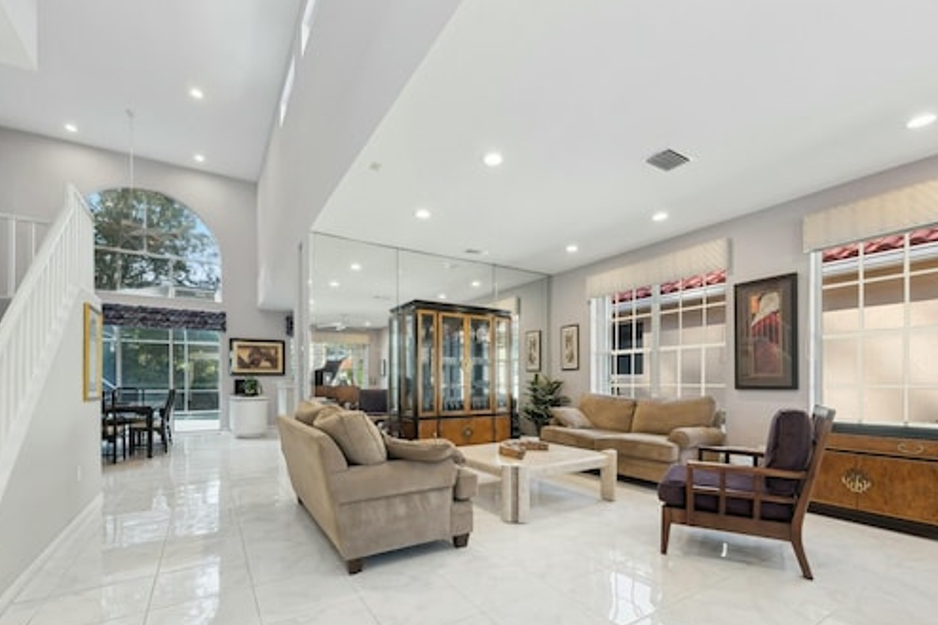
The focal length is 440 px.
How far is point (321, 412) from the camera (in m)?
3.545
